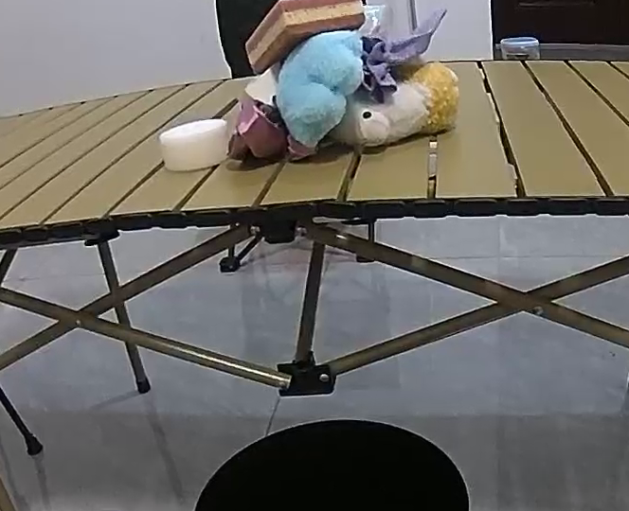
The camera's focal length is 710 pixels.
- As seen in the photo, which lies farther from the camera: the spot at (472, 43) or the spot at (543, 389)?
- the spot at (472, 43)
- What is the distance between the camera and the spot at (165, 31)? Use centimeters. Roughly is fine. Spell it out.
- two hundred nineteen centimetres
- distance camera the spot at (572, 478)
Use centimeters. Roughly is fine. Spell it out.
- eighty-six centimetres
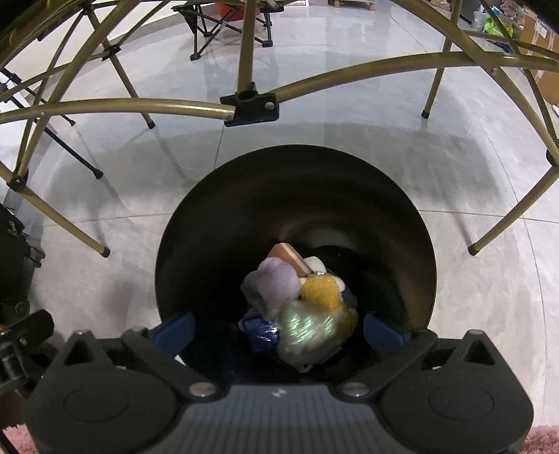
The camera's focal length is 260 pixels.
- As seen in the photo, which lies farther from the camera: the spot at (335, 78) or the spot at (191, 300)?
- the spot at (191, 300)
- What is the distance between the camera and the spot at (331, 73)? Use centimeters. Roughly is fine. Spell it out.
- seventeen centimetres
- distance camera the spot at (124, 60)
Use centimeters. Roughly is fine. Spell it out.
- one hundred centimetres
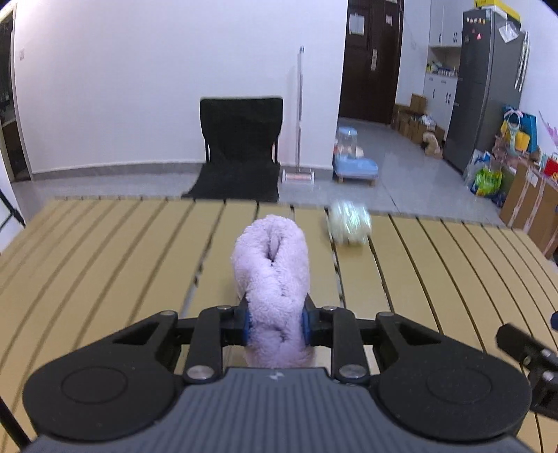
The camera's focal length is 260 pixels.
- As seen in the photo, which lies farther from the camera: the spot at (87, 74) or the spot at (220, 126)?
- the spot at (87, 74)
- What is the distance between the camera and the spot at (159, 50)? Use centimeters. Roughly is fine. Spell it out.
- one hundred twenty centimetres
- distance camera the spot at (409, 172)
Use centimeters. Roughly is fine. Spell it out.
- two hundred two centimetres
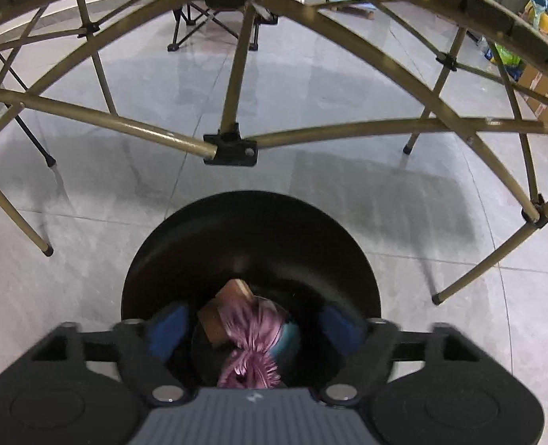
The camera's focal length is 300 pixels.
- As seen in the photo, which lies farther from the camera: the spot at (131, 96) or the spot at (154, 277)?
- the spot at (131, 96)
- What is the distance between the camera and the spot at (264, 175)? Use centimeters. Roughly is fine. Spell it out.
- sixty-six centimetres
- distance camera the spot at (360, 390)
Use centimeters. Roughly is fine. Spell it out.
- six centimetres
